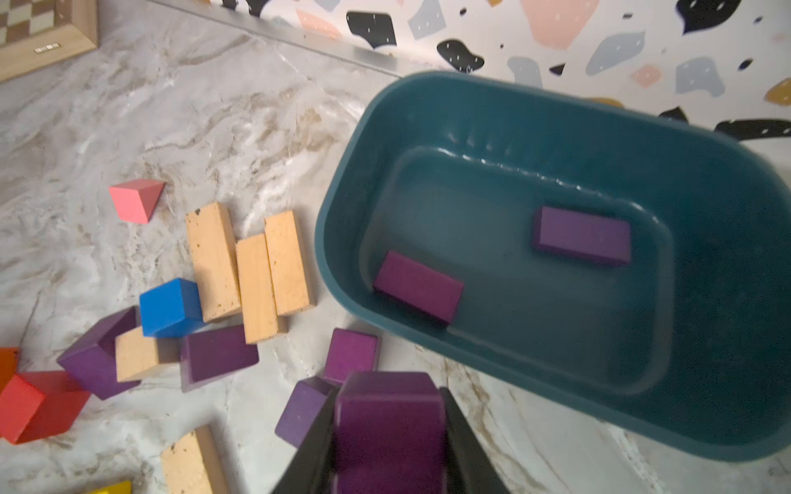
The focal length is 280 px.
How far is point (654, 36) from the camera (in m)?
0.208
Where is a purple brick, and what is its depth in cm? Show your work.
Location: (572, 234)
Edges: (579, 257), (587, 214)
Size in the image = √((587 - 579)² + (257 - 214)²) = 44 px
True size ≈ 3.1 cm
Depth = focal length · true size / size in the image = 280 · 3.1 / 44 = 19.7 cm
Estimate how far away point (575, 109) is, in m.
0.177
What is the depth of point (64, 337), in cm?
22.0
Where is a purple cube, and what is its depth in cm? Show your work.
Location: (388, 405)
Edges: (335, 433), (445, 433)
Size in the image = 445 - 335 = 110 px
True size ≈ 3.0 cm
Depth = focal length · true size / size in the image = 280 · 3.0 / 110 = 7.6 cm
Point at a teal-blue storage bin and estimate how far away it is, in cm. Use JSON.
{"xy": [655, 343], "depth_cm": 18.5}
